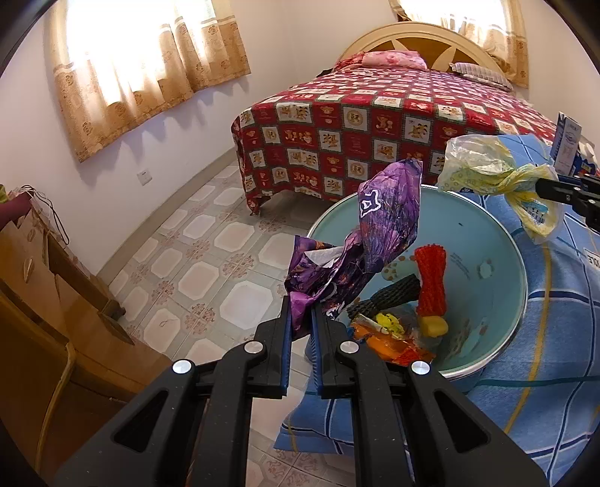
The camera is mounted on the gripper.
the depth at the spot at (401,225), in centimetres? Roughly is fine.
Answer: 14
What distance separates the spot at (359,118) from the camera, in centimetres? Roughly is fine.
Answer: 62
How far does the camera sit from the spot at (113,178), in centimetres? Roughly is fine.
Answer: 99
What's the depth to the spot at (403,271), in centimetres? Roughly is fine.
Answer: 33
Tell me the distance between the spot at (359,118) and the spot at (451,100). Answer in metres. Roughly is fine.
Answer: 0.35
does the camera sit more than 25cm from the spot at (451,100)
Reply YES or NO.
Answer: YES
